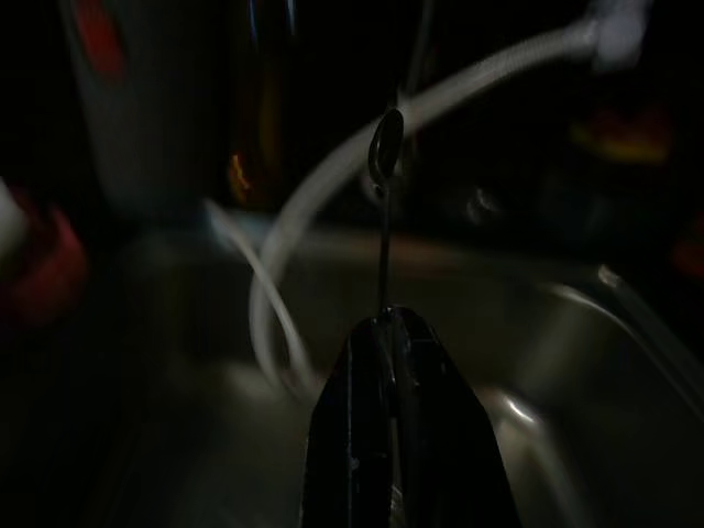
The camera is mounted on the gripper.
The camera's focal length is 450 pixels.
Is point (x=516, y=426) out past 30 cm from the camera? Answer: Yes.
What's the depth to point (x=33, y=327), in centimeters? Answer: 30 cm.
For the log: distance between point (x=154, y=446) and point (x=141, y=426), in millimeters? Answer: 23 mm.
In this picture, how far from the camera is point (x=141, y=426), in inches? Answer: 17 in.
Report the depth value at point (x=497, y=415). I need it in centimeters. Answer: 50 cm.
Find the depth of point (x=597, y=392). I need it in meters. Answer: 0.43 m.
